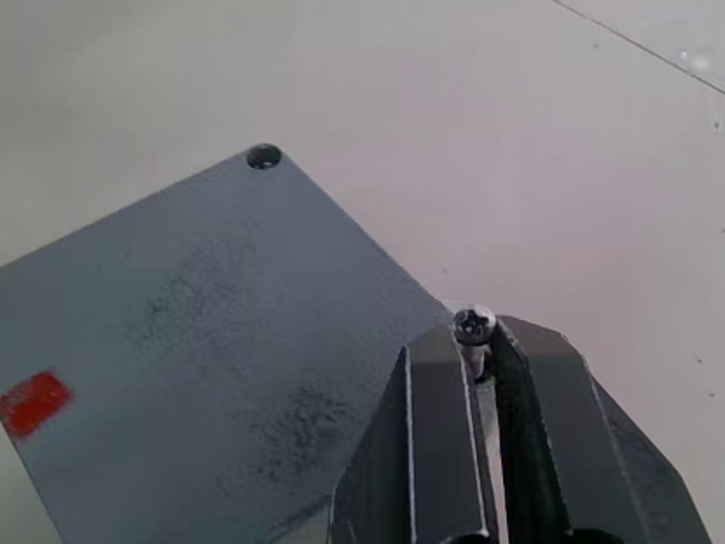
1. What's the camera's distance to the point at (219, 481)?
101 millimeters
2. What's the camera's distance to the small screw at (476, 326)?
94 millimeters
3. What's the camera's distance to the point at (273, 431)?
106 millimeters
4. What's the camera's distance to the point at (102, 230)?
139 millimeters
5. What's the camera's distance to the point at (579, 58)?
275 millimeters
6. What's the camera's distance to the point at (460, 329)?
93 millimeters
